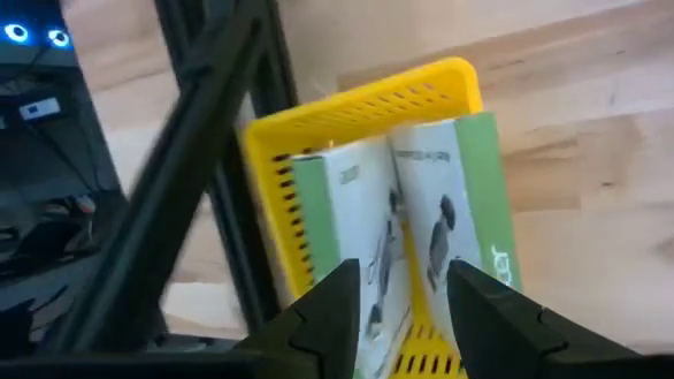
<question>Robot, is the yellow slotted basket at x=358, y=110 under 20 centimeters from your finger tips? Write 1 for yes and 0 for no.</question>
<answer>1</answer>
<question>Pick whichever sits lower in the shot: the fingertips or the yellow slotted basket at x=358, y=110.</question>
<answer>the fingertips</answer>
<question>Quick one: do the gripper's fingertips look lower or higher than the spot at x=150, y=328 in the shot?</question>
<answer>higher</answer>
